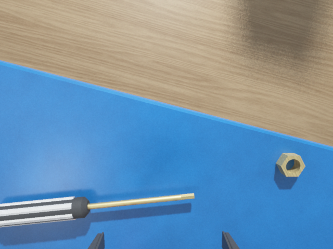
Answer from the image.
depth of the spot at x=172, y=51 approx. 95.4 cm
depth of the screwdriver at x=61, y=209 approx. 18.0 cm
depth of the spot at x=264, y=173 approx. 19.9 cm
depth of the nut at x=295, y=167 approx. 19.6 cm
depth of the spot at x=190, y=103 approx. 98.4 cm
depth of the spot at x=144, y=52 approx. 95.1 cm
